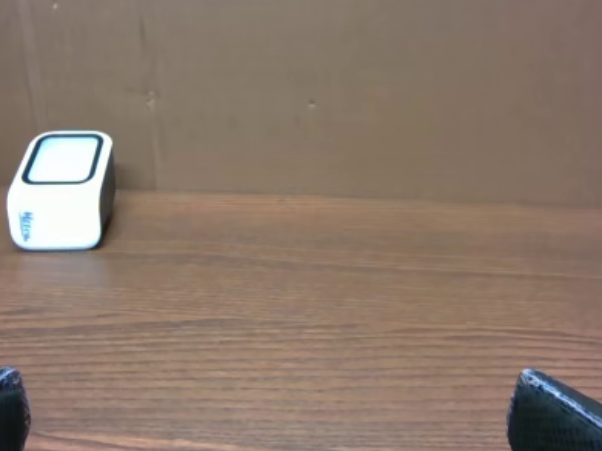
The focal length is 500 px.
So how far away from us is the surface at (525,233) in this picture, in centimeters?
~57.8 cm.

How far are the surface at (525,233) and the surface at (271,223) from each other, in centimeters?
~28.5 cm.

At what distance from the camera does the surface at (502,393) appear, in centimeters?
~35.7 cm.

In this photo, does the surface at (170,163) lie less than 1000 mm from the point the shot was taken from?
Yes.

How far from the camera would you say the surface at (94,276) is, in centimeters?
~45.3 cm.

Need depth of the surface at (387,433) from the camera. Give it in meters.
~0.320 m.

